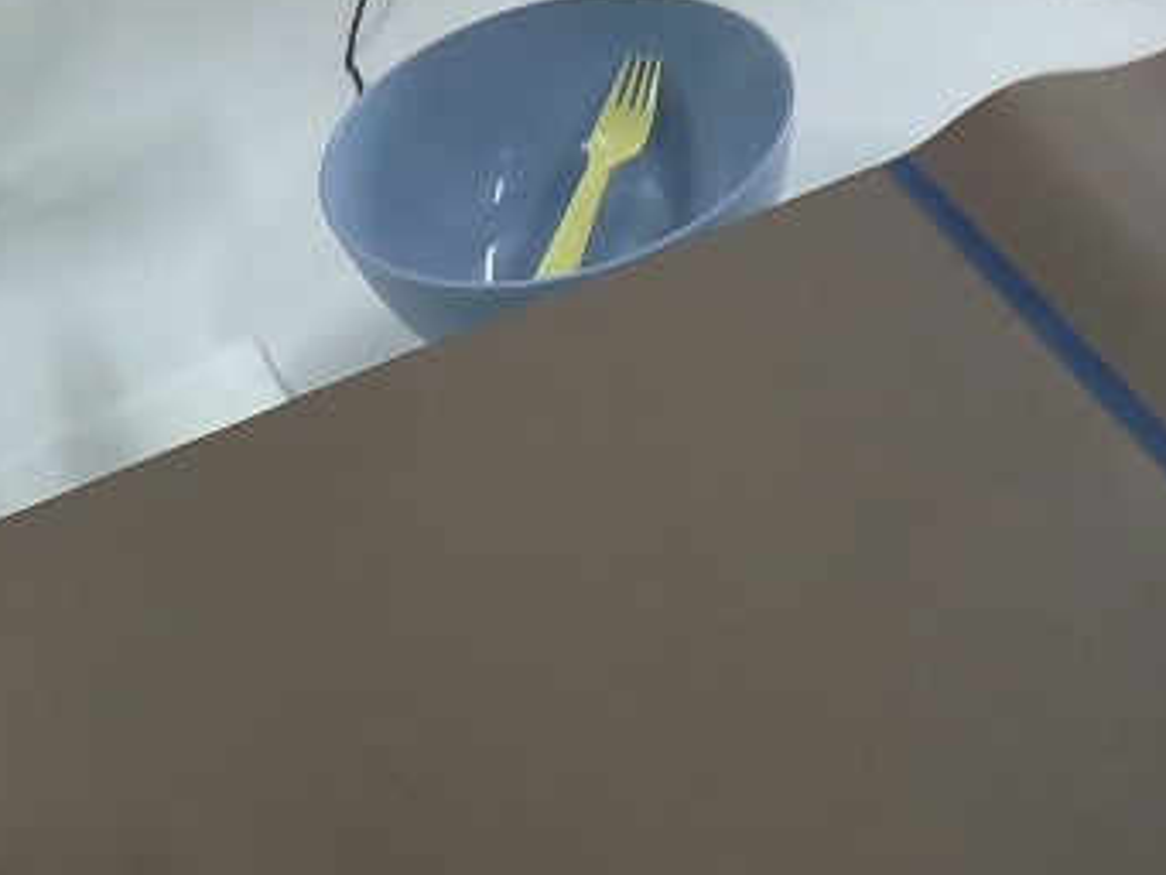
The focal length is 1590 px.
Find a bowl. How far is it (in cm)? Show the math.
Pixel: (453, 169)
Edges: (332, 231), (779, 52)
Apparent size = √((779 − 332)² + (231 − 52)²) = 482 px
True size ≈ 19.4 cm
Depth = focal length × true size / apparent size = 1590 × 19.4 / 482 = 64.0 cm
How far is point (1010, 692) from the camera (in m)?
0.429
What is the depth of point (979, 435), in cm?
48.4
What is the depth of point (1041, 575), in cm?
44.9
